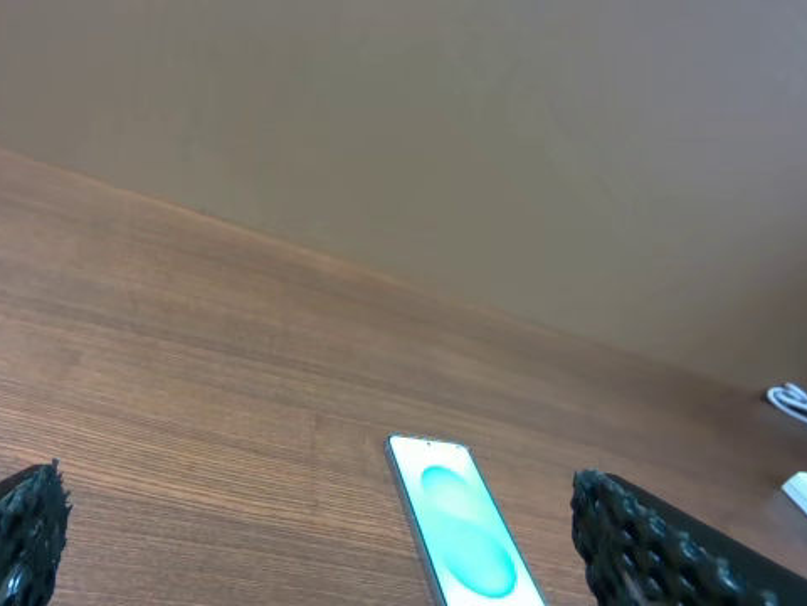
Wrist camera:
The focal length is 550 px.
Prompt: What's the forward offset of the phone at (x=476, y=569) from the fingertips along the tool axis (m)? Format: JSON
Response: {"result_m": 0.151}

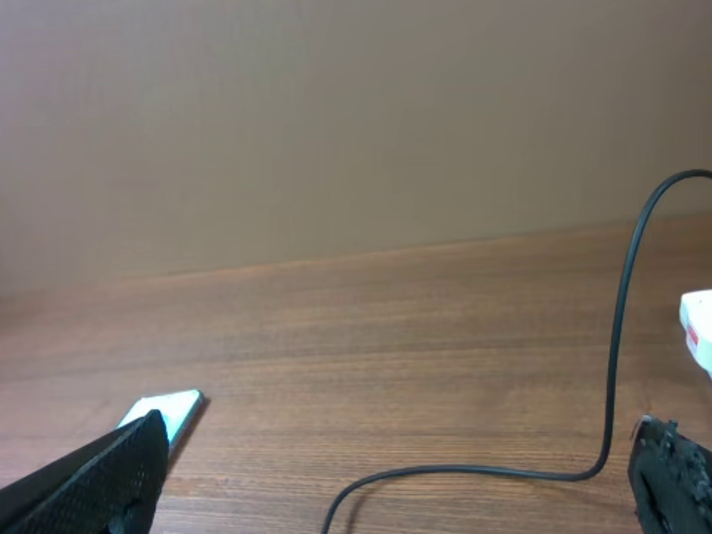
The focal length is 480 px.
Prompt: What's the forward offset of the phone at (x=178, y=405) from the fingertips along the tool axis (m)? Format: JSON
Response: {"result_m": 0.258}

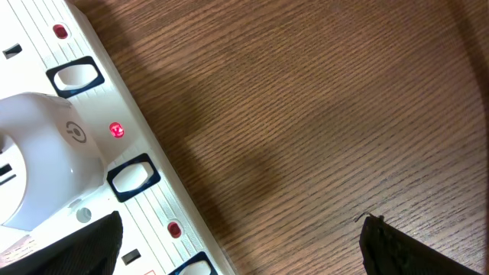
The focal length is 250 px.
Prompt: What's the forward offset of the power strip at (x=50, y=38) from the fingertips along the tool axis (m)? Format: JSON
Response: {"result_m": 0.051}

